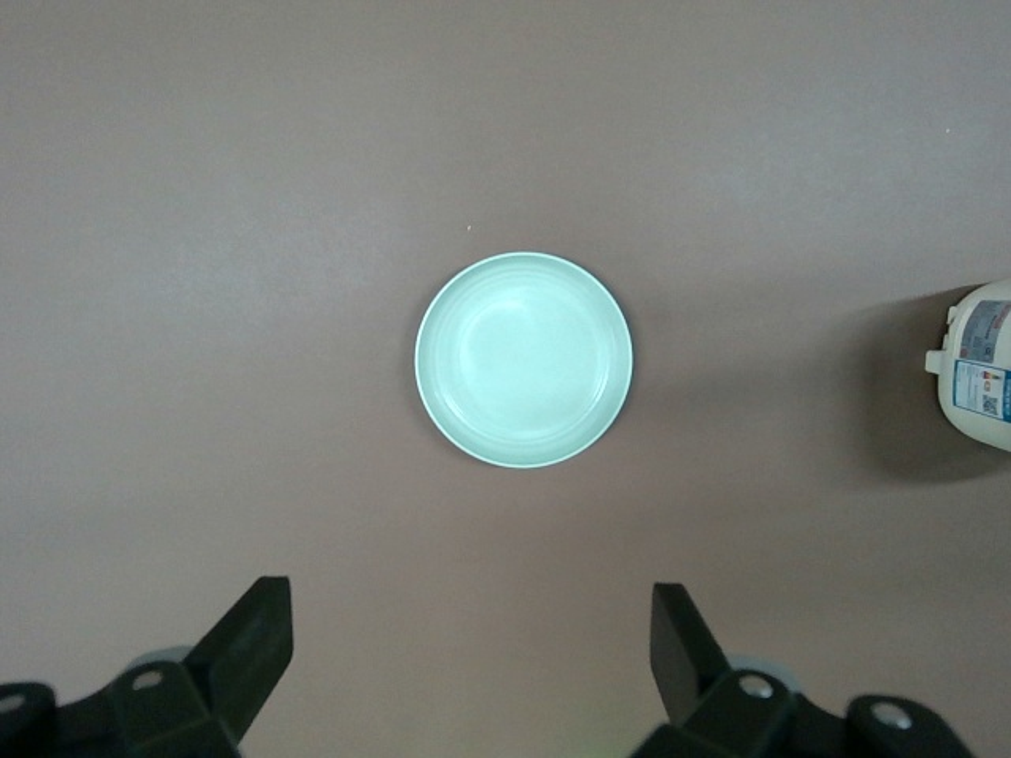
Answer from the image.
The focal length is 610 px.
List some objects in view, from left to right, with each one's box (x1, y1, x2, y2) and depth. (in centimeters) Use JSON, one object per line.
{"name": "mint green plate", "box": [415, 253, 633, 467], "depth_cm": 55.1}
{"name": "white plastic bottle", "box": [926, 280, 1011, 452], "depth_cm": 48.1}

